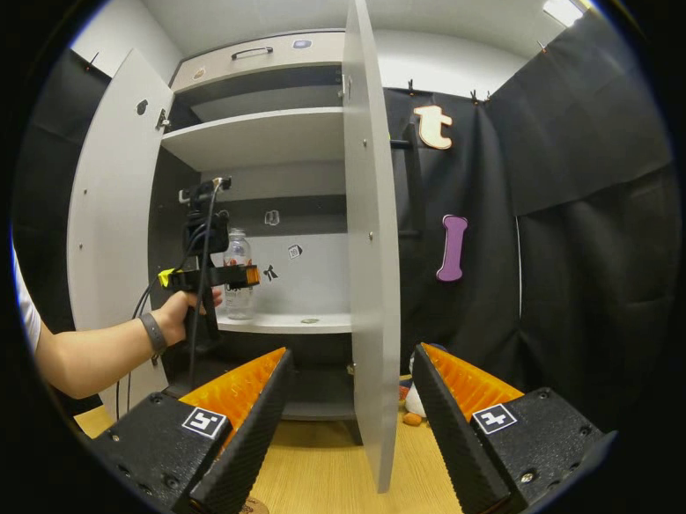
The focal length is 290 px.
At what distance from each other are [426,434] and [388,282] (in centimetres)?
62.9

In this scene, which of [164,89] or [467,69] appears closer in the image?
[164,89]

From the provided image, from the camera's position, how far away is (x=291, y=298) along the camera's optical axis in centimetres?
83.4

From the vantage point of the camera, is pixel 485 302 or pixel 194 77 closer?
pixel 194 77

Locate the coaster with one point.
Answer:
(254, 510)

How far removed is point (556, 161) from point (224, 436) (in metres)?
1.342

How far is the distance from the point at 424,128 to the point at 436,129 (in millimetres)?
67

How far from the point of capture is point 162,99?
0.549 metres

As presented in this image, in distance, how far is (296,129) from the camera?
595 mm

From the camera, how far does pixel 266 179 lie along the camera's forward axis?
0.850 m

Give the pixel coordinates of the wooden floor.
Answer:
(326,493)

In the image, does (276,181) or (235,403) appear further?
(276,181)

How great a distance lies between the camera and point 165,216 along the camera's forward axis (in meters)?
0.689

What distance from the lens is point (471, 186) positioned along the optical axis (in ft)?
3.945

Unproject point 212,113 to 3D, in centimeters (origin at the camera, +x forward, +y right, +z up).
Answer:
(73.5, -43.3, 52.7)

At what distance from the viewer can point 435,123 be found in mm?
1180

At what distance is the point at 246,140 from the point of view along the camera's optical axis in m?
0.640

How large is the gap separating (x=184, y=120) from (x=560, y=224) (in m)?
1.495

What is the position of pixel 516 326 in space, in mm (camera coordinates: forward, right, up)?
(1173, 866, -410)
